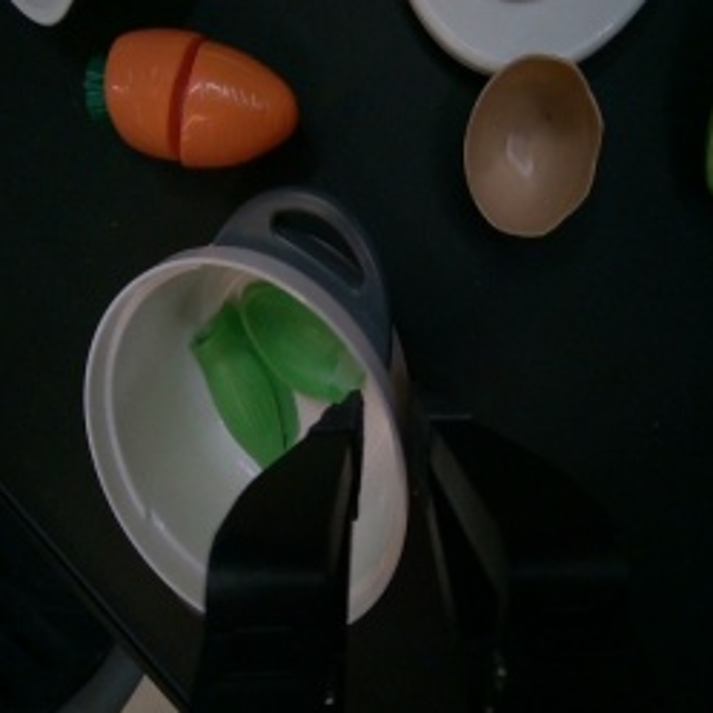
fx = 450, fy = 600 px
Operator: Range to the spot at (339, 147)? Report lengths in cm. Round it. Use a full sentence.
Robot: Seen from the camera, the spot at (339, 147) lies at a depth of 19 cm.
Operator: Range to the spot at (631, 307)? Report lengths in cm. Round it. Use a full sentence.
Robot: Seen from the camera, the spot at (631, 307) lies at a depth of 17 cm.
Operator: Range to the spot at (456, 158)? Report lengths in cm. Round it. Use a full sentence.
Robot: Seen from the camera, the spot at (456, 158) lies at a depth of 18 cm.
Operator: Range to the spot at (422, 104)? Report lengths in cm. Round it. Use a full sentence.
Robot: Seen from the camera, the spot at (422, 104) lies at a depth of 18 cm.
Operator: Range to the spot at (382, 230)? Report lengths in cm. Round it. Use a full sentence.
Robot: Seen from the camera, the spot at (382, 230) lies at a depth of 19 cm.
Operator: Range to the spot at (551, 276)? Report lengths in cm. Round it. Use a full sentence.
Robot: Seen from the camera, the spot at (551, 276) lies at a depth of 18 cm.
